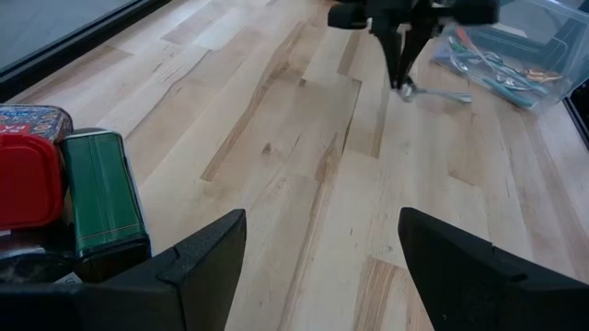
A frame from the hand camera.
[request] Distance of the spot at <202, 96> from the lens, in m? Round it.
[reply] 0.38 m
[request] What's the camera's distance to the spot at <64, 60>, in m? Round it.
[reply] 0.37 m
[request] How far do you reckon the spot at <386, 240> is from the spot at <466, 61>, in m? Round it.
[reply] 0.44 m
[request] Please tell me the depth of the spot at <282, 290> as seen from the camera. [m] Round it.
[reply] 0.24 m
